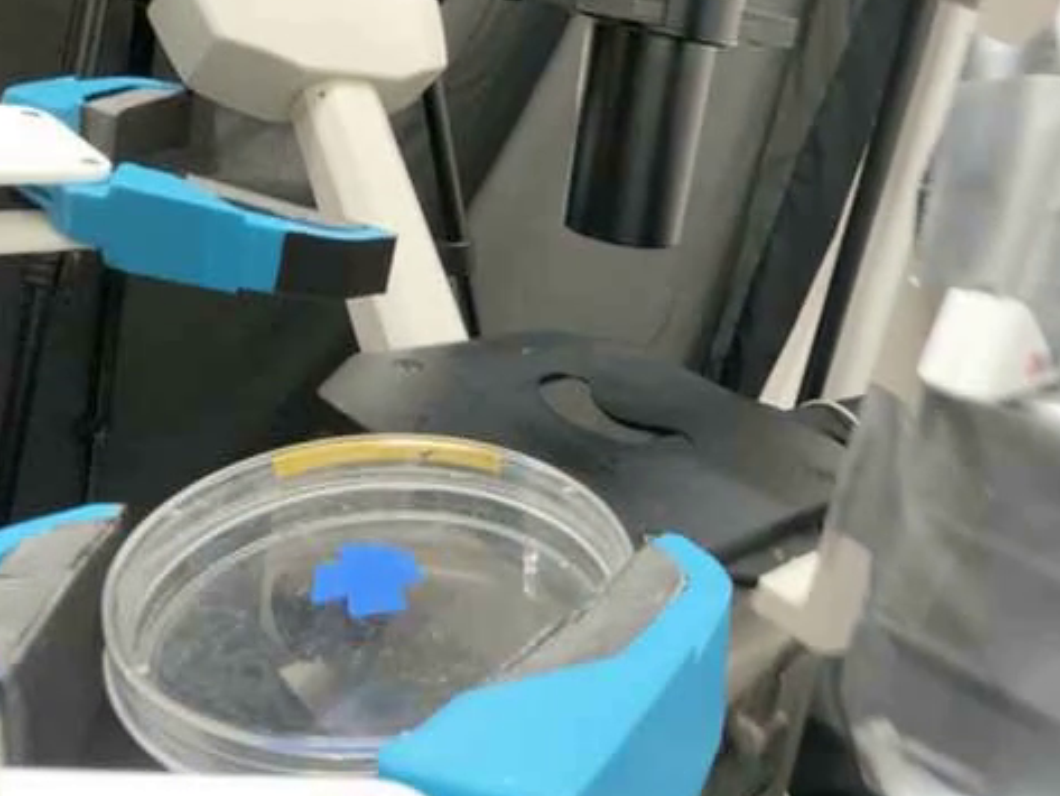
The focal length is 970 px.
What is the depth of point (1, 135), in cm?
34.8
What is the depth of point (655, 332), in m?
1.263
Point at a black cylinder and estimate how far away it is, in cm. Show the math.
Location: (648, 84)
Edge pixels: (578, 127), (695, 148)
Span in the image = sqrt((695 - 578)^2 + (148 - 127)^2) = 119 px
Physical span ≈ 4.3 cm
Depth = focal length * physical span / span in the image = 970 * 4.3 / 119 = 35.1 cm
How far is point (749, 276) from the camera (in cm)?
131.8
